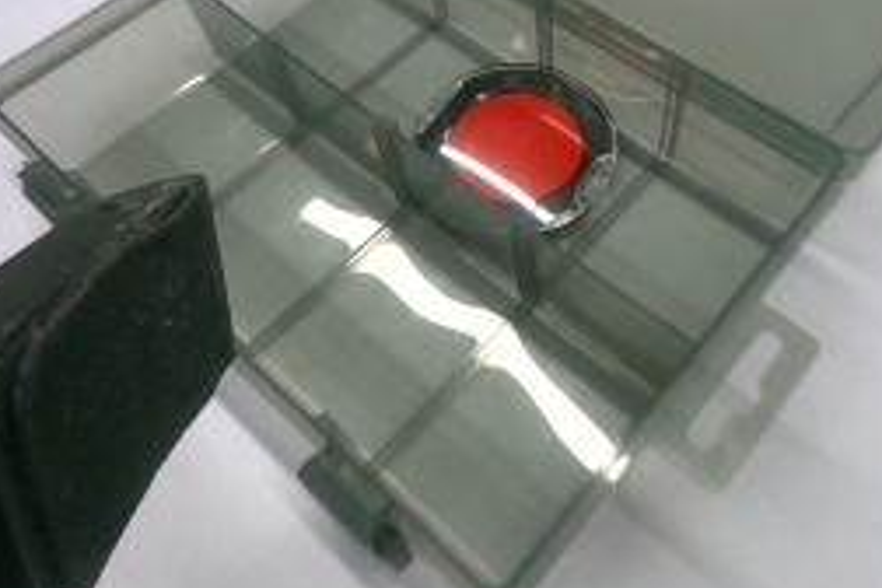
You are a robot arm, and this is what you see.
1. What's the red button @ (516, 134)'s width (cm)? Number only.
4.0
